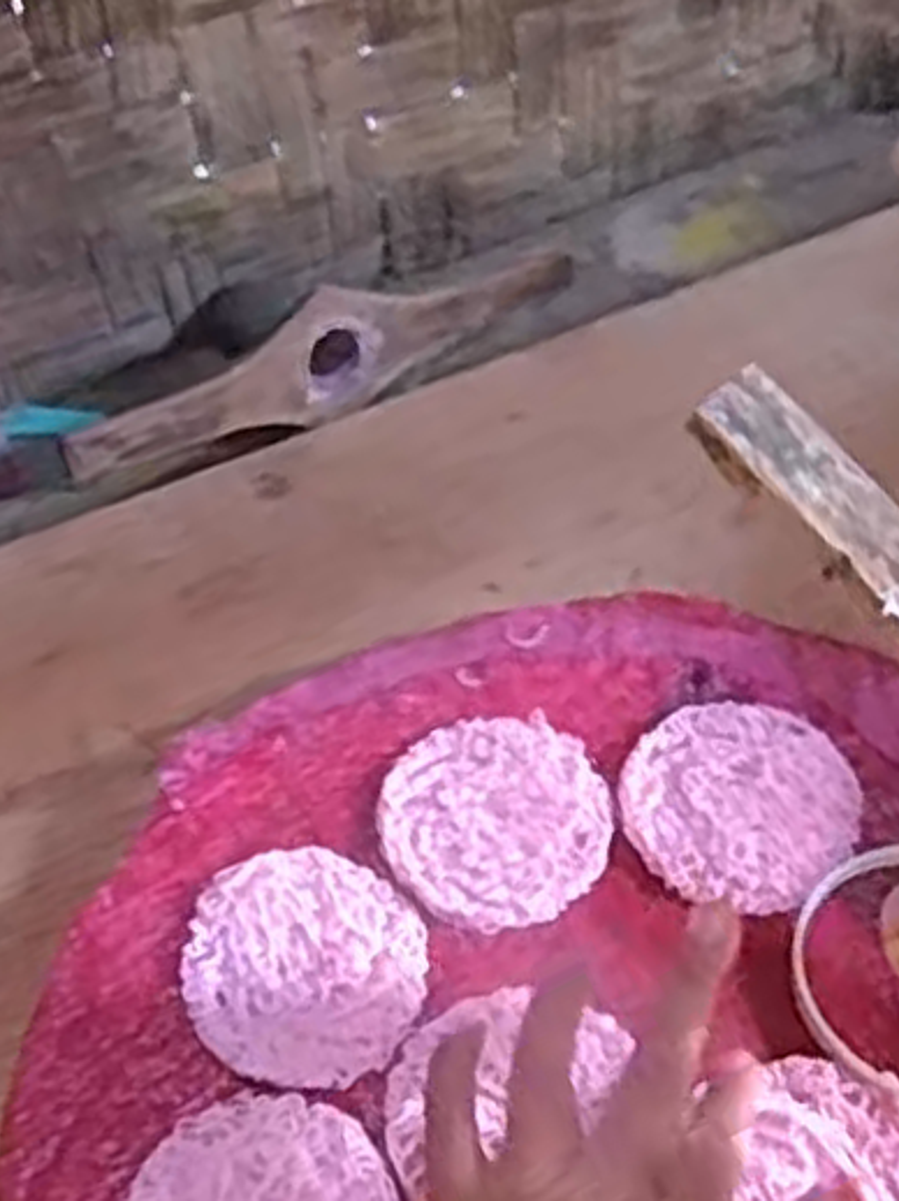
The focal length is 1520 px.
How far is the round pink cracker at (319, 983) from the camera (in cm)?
50.0
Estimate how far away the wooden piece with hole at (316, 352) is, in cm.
77.4
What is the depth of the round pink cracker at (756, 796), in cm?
53.4
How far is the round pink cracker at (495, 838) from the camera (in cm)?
53.3
